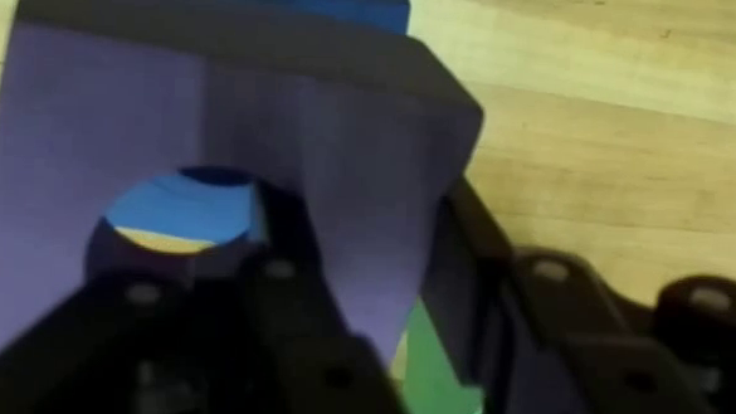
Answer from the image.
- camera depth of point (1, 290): 15.1 centimetres
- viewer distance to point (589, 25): 29.7 centimetres
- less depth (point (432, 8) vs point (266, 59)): point (266, 59)
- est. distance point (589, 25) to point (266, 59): 17.8 centimetres
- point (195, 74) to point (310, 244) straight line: 3.1 centimetres
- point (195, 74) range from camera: 13.8 centimetres
